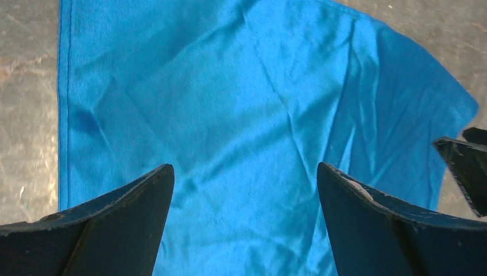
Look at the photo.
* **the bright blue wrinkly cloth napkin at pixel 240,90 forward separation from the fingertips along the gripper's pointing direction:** 9 centimetres
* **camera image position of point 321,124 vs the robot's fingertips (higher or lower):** higher
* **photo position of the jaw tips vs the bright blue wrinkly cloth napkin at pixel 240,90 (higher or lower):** lower
